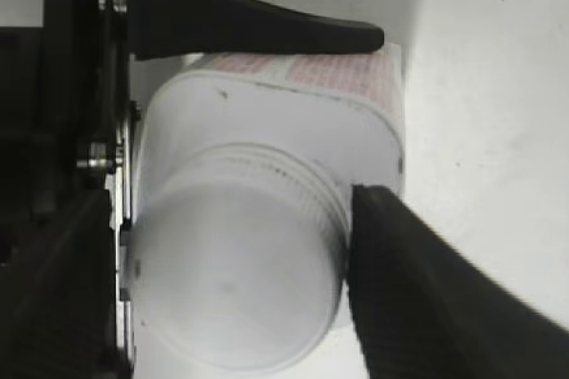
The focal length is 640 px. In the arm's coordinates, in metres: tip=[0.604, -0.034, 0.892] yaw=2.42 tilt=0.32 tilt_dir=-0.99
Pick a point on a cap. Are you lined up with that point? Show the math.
Cap: at (236, 274)
Spot straight below the gripper: (229, 238)
Offset right in the image: about 0.004 m
Offset up in the image: about 0.000 m
Image right, in the arm's axes = (cos(yaw), sin(yaw)) = (cos(2.42), sin(2.42)) = (-0.751, 0.661)
Image up, in the arm's axes = (-sin(yaw), cos(yaw)) = (-0.661, -0.751)
Move = offset right * image right + offset up * image up = 0.004 * (-0.751, 0.661) + 0.000 * (-0.661, -0.751) = (-0.003, 0.003) m
Target = tip + move = (0.604, -0.034) + (-0.003, 0.003) = (0.601, -0.031) m
Distance to move = sqrt((-0.003)^2 + 0.003^2) = 0.004 m
Lined up (within 0.02 m)? 0.004 < 0.02, so yes
